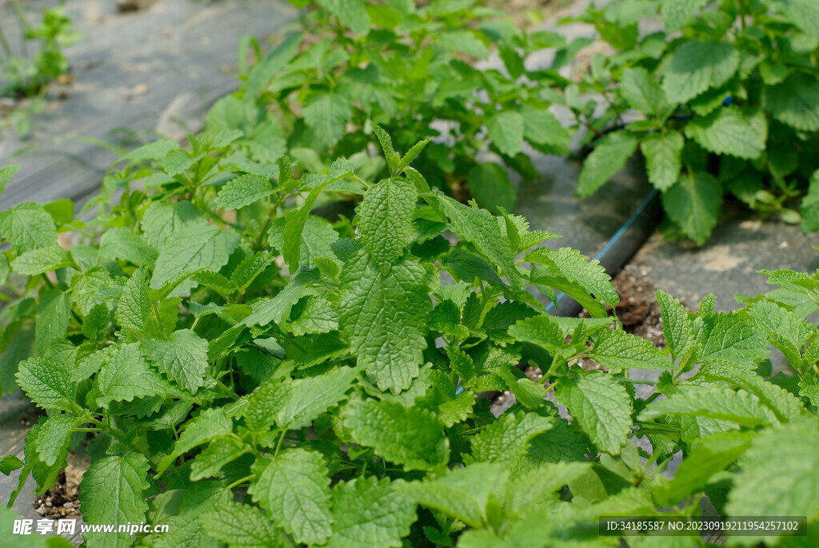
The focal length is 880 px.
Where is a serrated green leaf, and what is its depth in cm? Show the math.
Location: (386, 318)
Edge pixels: (365, 254), (397, 391)
Size in pixels = sqrt((397 - 365)^2 + (391 - 254)^2) = 141 px
Actual size ≈ 6.5 cm
Distance from the camera = focal length * actual size / size in pixels = 880 * 6.5 / 141 = 40.6 cm
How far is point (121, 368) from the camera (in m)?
0.424
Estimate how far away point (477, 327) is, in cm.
43.0
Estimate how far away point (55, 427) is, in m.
0.419
